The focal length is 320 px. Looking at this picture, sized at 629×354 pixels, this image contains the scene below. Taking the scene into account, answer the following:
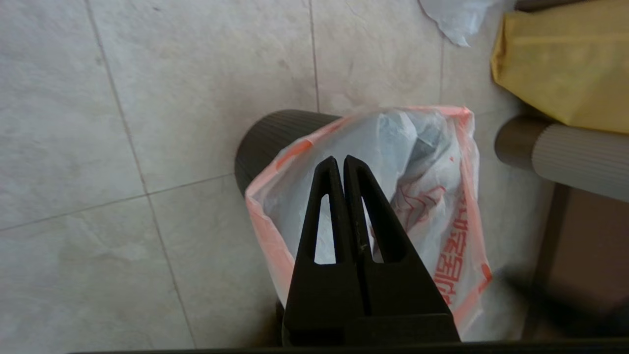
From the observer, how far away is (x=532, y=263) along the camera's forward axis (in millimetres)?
1190

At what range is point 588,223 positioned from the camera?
3.312ft

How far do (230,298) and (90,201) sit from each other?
30.2 centimetres

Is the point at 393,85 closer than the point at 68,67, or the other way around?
the point at 68,67

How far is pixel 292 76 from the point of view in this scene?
533 millimetres

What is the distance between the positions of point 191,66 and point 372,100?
13.35 inches

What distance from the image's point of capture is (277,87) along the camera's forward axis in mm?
529

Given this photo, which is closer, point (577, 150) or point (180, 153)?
point (180, 153)

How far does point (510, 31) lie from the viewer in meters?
0.68

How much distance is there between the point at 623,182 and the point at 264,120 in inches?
28.53

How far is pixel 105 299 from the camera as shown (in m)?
0.51

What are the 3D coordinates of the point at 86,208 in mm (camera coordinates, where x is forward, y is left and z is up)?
(458, 330, -40)

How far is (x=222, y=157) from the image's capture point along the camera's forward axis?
0.52 metres

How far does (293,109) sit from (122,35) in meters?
0.26

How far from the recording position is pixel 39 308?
18.64 inches

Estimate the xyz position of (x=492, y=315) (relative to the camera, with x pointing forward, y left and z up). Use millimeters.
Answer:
(1169, -665, -498)

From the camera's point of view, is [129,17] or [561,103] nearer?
[129,17]

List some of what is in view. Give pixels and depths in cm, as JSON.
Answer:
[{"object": "dark ribbed bin", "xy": [268, 140], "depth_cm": 46.0}]
